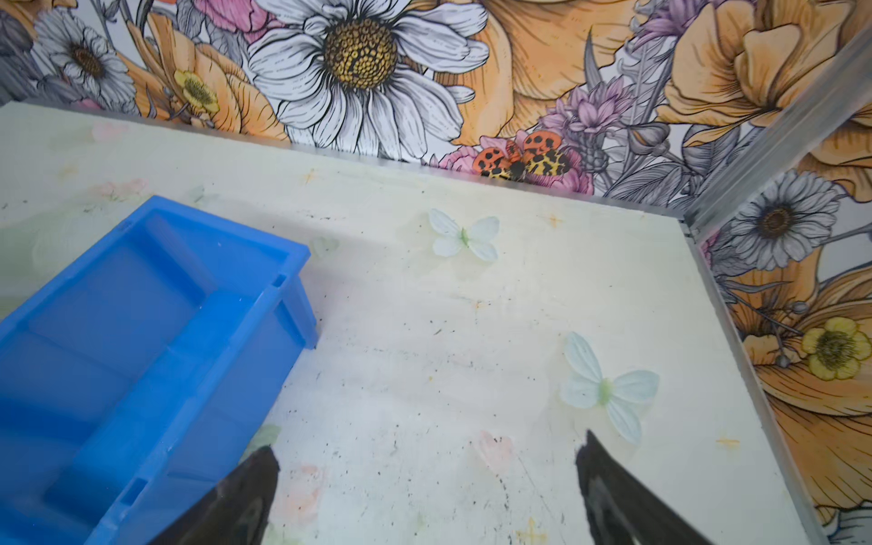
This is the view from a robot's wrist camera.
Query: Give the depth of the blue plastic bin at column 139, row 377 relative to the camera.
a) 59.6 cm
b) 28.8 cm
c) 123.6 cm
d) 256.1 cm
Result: b
